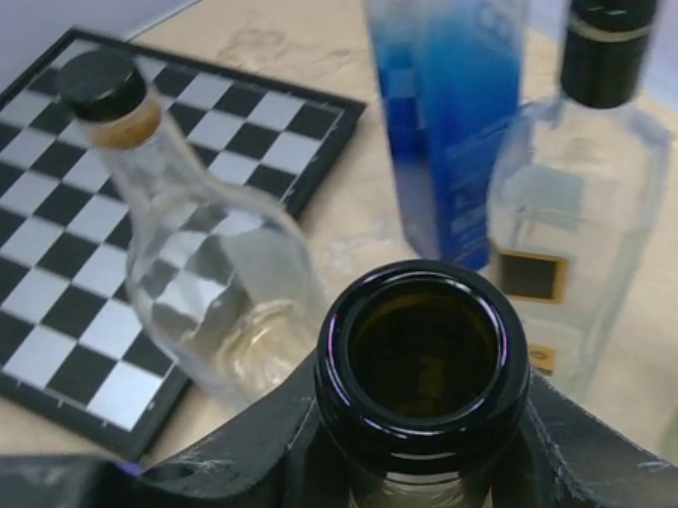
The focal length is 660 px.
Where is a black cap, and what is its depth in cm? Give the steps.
Location: (103, 89)
Edge pixels: (66, 103), (137, 67)
Size in pixels = sqrt((137 - 66)^2 + (103 - 67)^2) = 80 px
Physical size: about 2.6 cm
Distance from the camera = focal length * physical size / size in pixels = 660 * 2.6 / 80 = 21.4 cm
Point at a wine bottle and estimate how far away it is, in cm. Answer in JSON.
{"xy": [422, 373], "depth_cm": 11.3}
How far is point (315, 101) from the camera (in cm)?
53.7
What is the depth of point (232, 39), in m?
0.62
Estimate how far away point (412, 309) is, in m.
0.10
